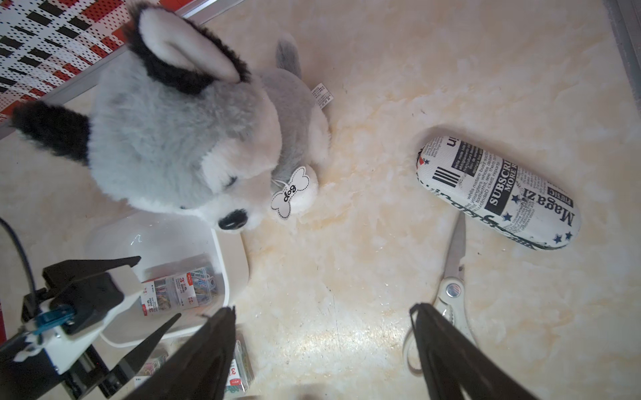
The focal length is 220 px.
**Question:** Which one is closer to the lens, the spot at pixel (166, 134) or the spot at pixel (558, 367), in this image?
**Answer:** Should be the spot at pixel (166, 134).

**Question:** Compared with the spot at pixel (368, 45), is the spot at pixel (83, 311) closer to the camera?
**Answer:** yep

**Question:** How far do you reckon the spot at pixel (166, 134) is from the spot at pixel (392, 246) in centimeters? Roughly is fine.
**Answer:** Straight line: 25 cm.

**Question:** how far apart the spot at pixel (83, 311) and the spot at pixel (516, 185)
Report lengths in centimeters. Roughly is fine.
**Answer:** I get 41 cm.

